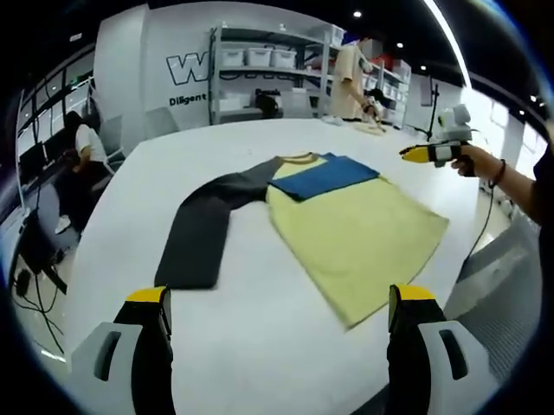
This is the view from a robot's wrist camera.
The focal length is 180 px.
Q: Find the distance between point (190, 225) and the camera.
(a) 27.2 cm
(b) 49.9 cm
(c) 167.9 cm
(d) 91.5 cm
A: a
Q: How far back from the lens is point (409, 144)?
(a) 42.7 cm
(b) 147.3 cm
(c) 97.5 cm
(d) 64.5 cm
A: c
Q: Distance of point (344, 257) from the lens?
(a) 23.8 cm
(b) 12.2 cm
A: a
